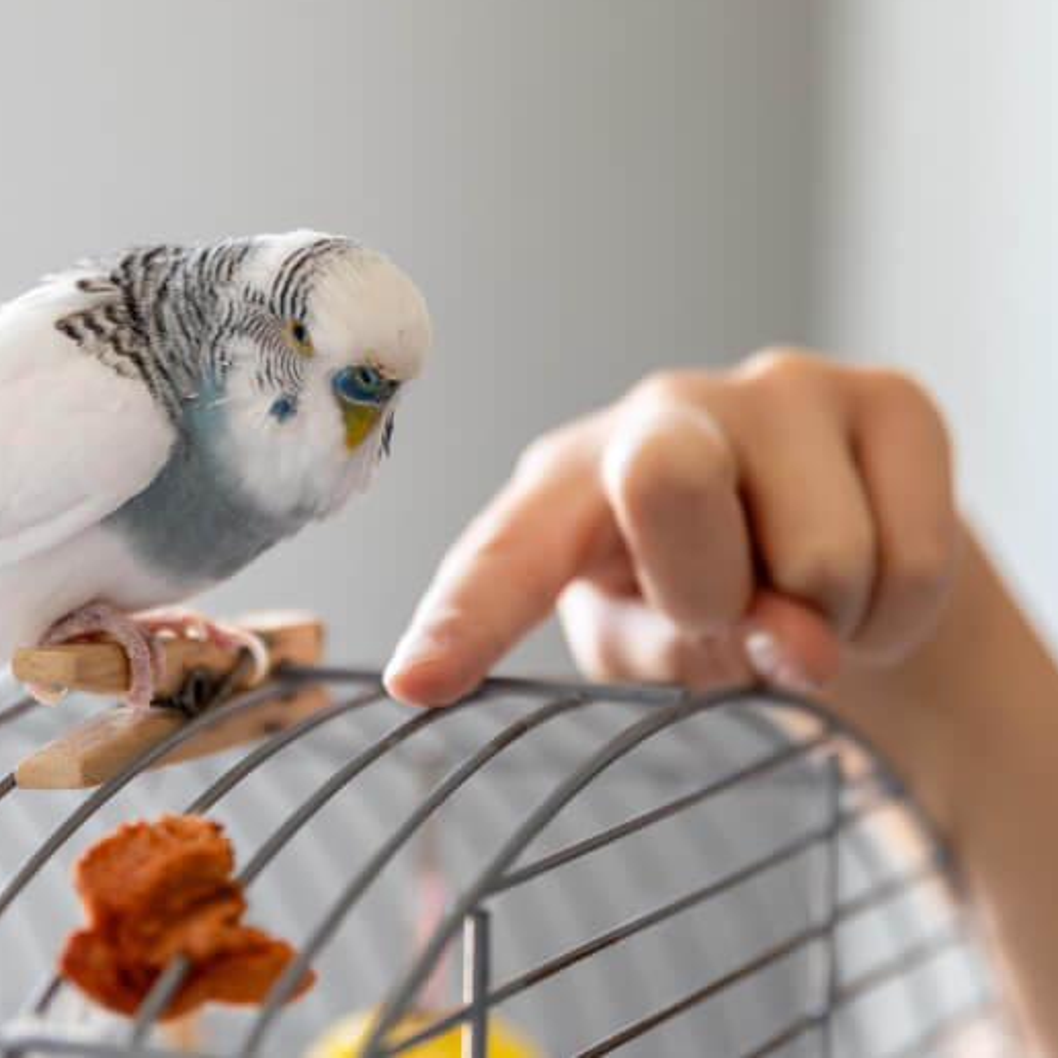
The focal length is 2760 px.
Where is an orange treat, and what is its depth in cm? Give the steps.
Pixel: (167, 919)
Opposite edges: (72, 868), (302, 991)
Size in the image = √((302 - 72)² + (991 - 868)²) = 261 px
True size ≈ 3.8 cm
Depth = focal length · true size / size in the image = 2760 · 3.8 / 261 = 40.2 cm
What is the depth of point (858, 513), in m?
0.551
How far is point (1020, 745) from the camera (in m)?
0.614
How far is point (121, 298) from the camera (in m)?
0.443
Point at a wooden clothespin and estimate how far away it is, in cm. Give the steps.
Pixel: (156, 722)
Opposite edges: (17, 763), (320, 653)
Size in the image = √((320 - 17)² + (763 - 653)²) = 322 px
True size ≈ 5.3 cm
Depth = focal length · true size / size in the image = 2760 · 5.3 / 322 = 45.4 cm
